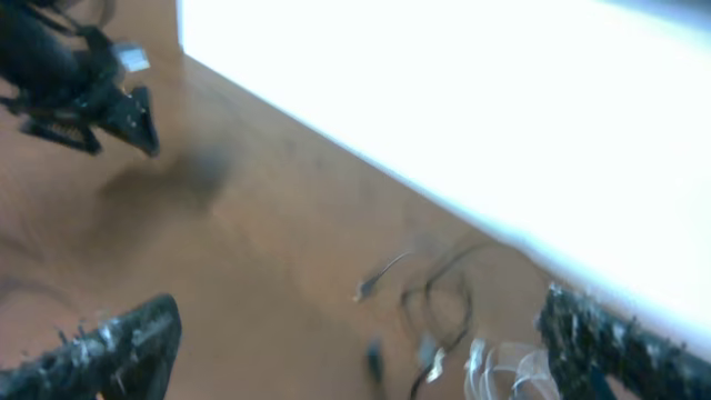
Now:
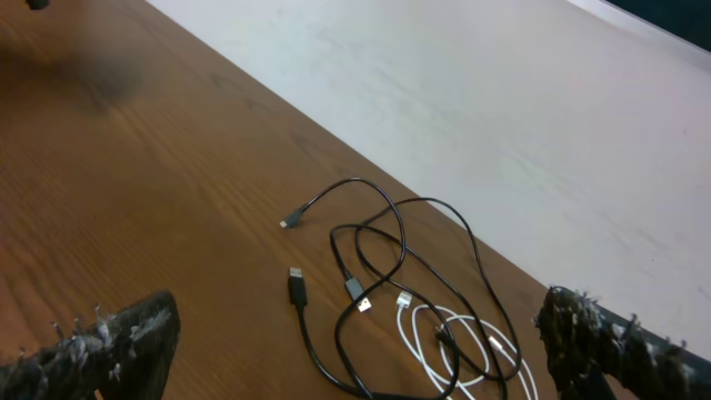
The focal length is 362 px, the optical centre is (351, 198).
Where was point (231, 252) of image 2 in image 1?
[315, 333]
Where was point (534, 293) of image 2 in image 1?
hidden
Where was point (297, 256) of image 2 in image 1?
[370, 328]
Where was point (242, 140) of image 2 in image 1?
[316, 209]
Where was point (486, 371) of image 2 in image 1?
out of view
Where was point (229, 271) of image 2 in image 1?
[315, 353]
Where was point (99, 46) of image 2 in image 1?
[196, 139]
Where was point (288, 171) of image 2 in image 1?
[358, 235]
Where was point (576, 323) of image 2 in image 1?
on the gripper
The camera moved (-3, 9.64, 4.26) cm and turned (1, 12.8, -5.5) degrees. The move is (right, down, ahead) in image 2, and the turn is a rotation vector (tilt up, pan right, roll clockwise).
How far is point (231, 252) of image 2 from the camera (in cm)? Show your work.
In image 1: (315, 333)
Lens distortion: small
Corrected for the turn = (315, 333) rotated by (-1, -12.8, 5.5) degrees = (215, 339)
Disparity in y = 339 - 252 = 87 px
Pixels from centre = 339 - 198 = 141 px
Depth = (focal length · move down - pixels from centre · move ahead) / disparity = (362 · 9.64 - 141 · 4.26) / 87 = (3489.68 - 600.66) / 87 = 2889.02 / 87 = 33.2 cm
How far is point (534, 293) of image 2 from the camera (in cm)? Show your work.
In image 1: hidden, so can't triangulate
Depth ≈ 54.1 cm
